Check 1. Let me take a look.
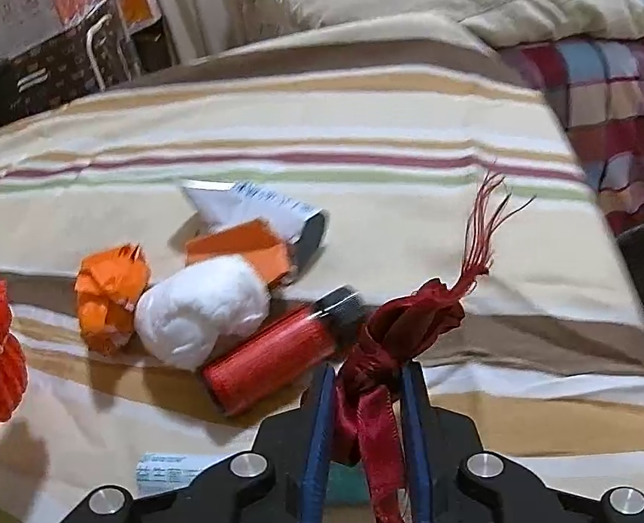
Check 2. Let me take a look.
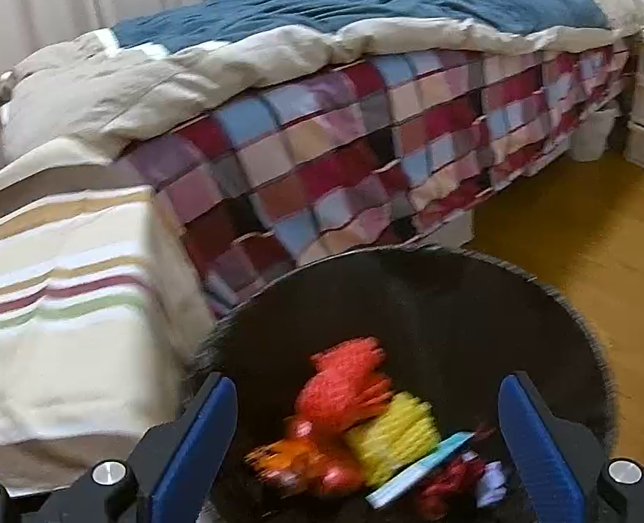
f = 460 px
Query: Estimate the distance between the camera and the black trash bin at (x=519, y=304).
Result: 31.9 centimeters
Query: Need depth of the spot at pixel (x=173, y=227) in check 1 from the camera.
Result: 27.0 centimeters
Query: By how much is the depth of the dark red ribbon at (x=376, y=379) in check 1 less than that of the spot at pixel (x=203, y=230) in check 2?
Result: 43.8 centimeters
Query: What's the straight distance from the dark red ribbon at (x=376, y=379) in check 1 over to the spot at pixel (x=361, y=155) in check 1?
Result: 20.0 centimeters
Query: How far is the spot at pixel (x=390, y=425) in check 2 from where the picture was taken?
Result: 33.0 centimeters
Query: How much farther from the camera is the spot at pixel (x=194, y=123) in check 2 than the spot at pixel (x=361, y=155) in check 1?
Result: 23.0 centimeters
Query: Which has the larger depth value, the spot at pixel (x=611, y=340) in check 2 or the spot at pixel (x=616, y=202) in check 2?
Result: the spot at pixel (x=616, y=202) in check 2
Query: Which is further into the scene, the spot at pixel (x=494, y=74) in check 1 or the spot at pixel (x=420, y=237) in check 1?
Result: the spot at pixel (x=494, y=74) in check 1
